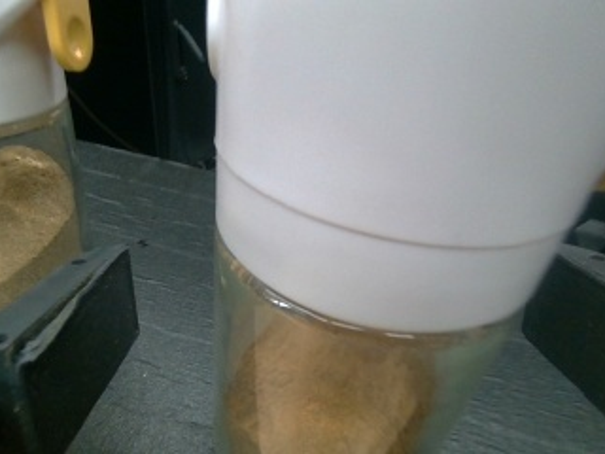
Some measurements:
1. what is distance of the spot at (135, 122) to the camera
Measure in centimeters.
166.4 cm.
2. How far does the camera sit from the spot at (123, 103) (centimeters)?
159.7 cm.
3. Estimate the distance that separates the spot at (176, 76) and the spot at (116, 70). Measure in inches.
9.9 in.
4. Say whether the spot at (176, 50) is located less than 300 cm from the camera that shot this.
Yes.
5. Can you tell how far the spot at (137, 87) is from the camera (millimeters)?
1608 mm.
